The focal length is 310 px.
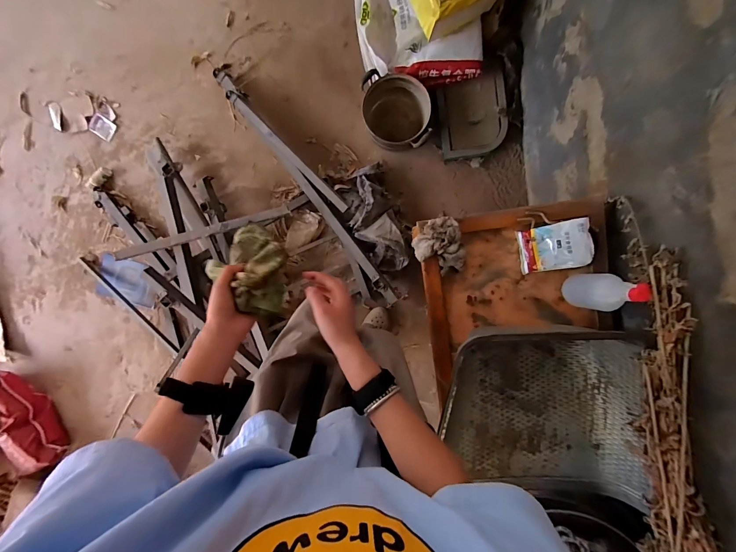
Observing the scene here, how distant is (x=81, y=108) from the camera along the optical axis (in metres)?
1.321

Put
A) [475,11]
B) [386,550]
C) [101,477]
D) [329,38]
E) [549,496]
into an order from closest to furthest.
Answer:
[386,550], [101,477], [549,496], [475,11], [329,38]

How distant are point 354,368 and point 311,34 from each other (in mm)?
1399

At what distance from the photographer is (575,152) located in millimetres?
965

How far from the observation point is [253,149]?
130.8 cm

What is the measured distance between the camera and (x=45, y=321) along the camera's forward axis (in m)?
1.387

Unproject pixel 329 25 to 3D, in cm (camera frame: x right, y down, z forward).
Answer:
(-15.6, -101.4, 125.9)

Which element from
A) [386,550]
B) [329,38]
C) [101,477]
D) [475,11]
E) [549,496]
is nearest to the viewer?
[386,550]

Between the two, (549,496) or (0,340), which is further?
(0,340)

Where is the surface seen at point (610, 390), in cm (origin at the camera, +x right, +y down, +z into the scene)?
(61.8, 29.3, 79.4)

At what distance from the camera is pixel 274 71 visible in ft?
4.248

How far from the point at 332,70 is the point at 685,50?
1104mm

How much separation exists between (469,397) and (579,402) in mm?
297

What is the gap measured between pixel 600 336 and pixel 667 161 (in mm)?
408

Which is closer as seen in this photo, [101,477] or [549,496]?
[101,477]

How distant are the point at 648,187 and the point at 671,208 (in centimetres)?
7.5

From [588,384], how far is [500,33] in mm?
1243

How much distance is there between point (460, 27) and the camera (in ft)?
3.692

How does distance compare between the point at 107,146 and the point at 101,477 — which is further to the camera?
the point at 107,146

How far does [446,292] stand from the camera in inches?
34.28

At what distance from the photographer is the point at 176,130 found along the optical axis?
1.318 m

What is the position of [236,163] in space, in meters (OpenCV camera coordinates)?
(-0.555, -0.475, 1.314)

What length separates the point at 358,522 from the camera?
267mm
